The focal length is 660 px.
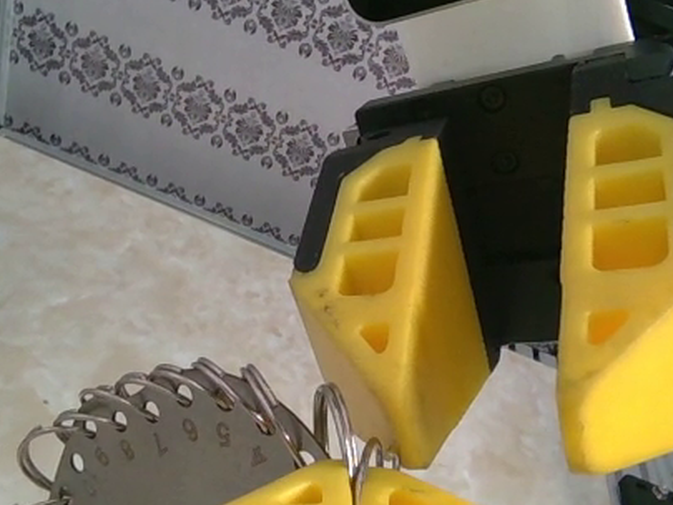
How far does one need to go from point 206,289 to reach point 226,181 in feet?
0.643

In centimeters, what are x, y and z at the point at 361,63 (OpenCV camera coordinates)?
(2.5, -18.9, 65.8)

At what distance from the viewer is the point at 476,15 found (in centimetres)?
14.3

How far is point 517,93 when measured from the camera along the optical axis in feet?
0.463

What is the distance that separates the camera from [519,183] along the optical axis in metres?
0.150

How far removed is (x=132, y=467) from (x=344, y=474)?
2.62 inches

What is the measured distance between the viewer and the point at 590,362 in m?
0.083

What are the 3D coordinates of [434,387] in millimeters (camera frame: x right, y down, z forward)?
(16, 23, 108)

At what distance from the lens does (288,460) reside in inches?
4.36

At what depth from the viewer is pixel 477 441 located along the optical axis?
0.553m

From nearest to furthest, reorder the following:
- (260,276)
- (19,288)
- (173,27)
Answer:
(19,288)
(260,276)
(173,27)

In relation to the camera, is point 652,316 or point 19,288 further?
point 19,288

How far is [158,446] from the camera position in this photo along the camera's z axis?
0.129 meters

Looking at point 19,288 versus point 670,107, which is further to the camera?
point 19,288

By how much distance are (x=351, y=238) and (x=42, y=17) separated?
70.0 centimetres

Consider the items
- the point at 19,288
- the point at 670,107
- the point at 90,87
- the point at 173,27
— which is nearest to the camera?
the point at 670,107

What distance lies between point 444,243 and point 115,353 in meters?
0.423

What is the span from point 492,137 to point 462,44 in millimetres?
22

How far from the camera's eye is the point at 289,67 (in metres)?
0.673

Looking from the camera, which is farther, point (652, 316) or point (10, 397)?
point (10, 397)

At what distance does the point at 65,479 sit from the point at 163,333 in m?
0.391

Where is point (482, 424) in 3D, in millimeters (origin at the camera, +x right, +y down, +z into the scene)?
(129, 152, 571)

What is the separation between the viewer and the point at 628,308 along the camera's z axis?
0.087 meters
